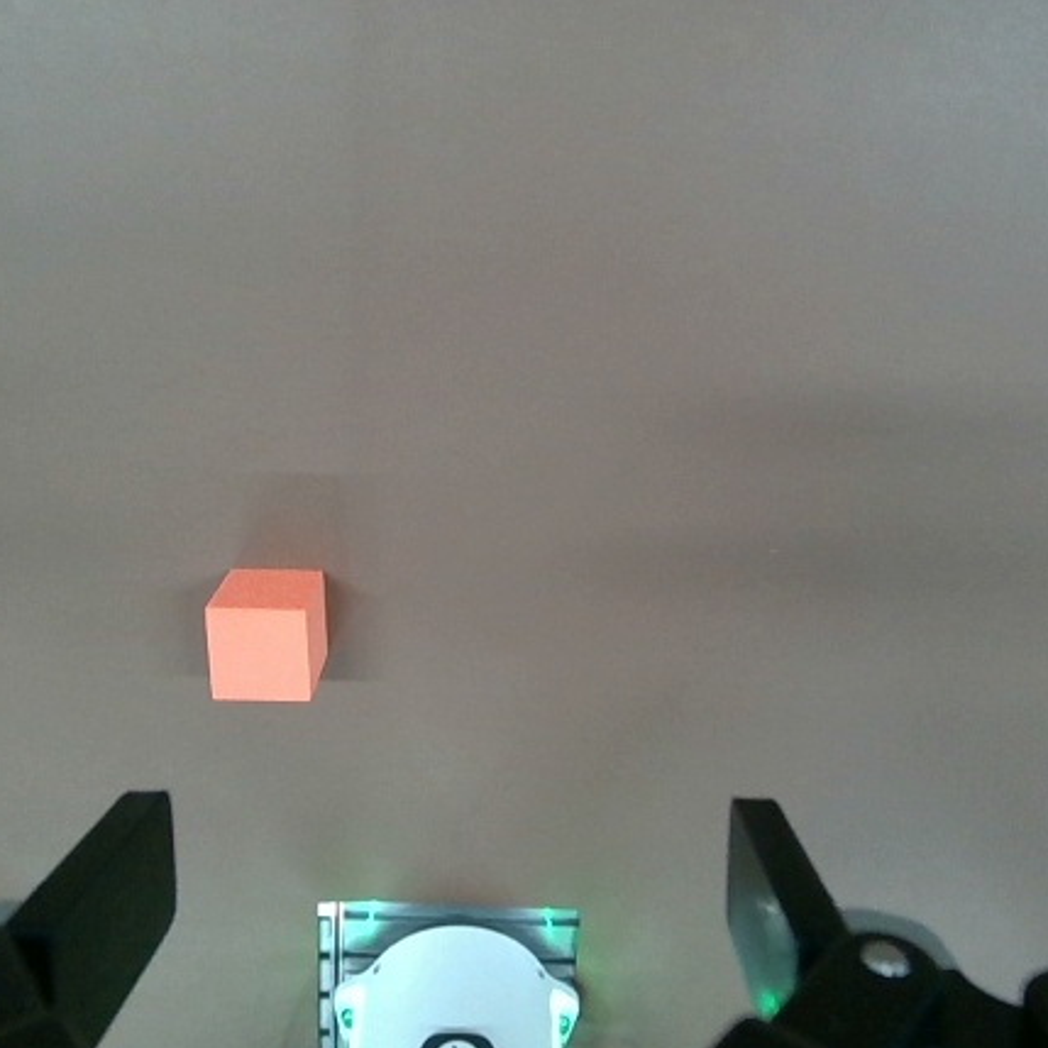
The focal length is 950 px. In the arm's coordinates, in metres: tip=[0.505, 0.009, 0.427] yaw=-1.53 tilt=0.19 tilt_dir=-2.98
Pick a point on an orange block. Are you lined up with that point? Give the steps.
Orange block: at (262, 611)
Spot straight below the gripper: (480, 358)
Error right in the picture ≈ -0.132 m
Error up in the picture ≈ -0.140 m
Picture right, in the arm's axes = (cos(yaw), sin(yaw)) = (cos(-1.53), sin(-1.53)) = (0.041, -0.999)
Picture up, in the arm's axes = (-sin(yaw), cos(yaw)) = (0.999, 0.041)
Move = error right × picture right + error up × picture up = -0.132 × (0.041, -0.999) + (-0.140) × (0.999, 0.041) = (-0.145, 0.126) m
Goal = tip + move = (0.505, 0.009) + (-0.145, 0.126) = (0.360, 0.135) m
Distance to move = √((-0.145)² + 0.126²) = 0.192 m
Lined up (within 0.02 m)? 0.192 ≥ 0.02, so no
